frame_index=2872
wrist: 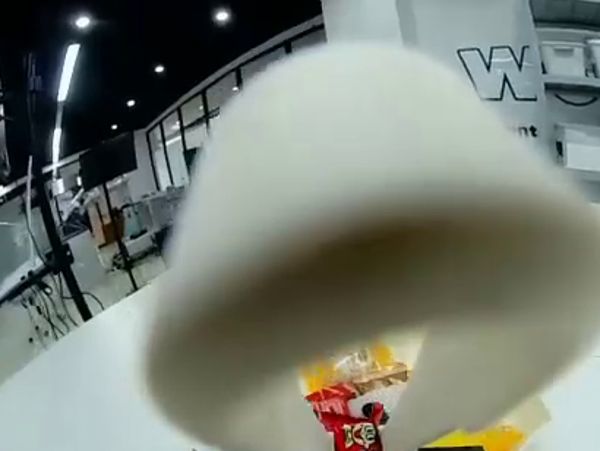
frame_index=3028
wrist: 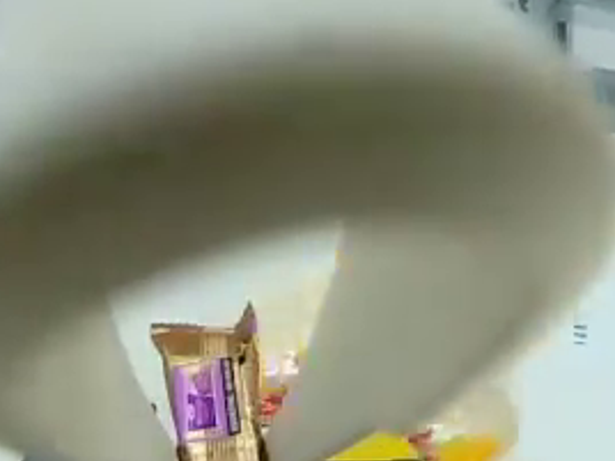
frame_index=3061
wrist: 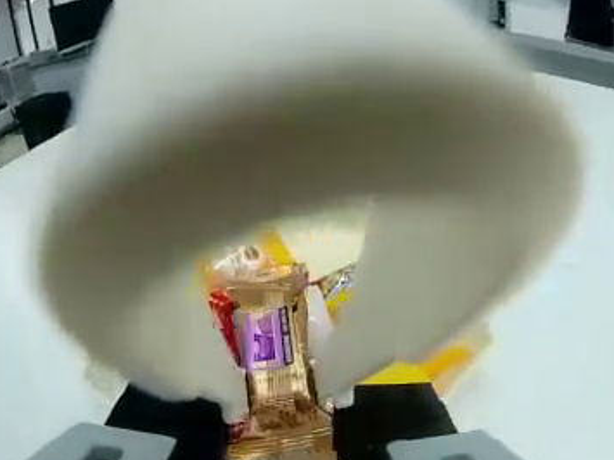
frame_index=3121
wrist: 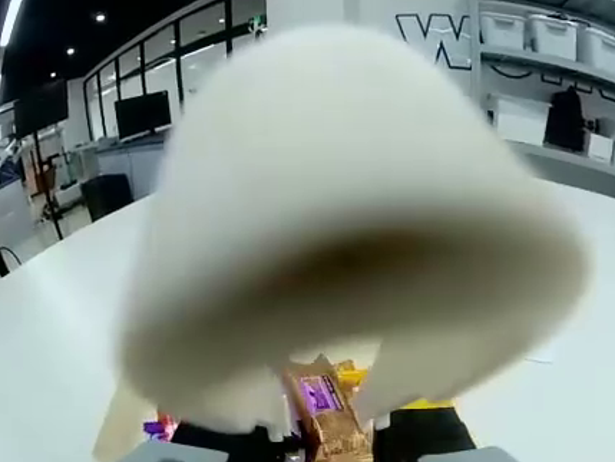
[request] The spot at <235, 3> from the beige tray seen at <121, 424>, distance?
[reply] 3.91 meters.
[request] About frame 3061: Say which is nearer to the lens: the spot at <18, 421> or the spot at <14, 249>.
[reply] The spot at <18, 421>.
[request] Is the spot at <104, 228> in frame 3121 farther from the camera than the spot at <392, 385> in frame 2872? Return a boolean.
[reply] True
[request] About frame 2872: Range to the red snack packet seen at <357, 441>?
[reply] 0.11 meters.
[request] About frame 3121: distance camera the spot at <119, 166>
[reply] 2.11 meters.
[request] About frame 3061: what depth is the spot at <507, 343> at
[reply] 0.19 meters.
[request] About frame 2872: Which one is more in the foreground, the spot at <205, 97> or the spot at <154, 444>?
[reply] The spot at <154, 444>.
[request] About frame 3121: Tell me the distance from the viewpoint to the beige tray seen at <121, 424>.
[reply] 0.16 meters.
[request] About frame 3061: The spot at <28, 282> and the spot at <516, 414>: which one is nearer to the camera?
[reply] The spot at <516, 414>.
